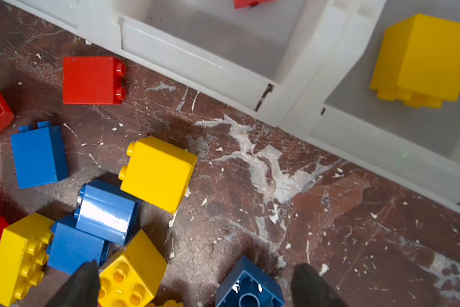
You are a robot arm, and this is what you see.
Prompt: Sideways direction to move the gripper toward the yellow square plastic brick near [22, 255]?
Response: left

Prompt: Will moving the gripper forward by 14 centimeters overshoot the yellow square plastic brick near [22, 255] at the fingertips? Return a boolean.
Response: true

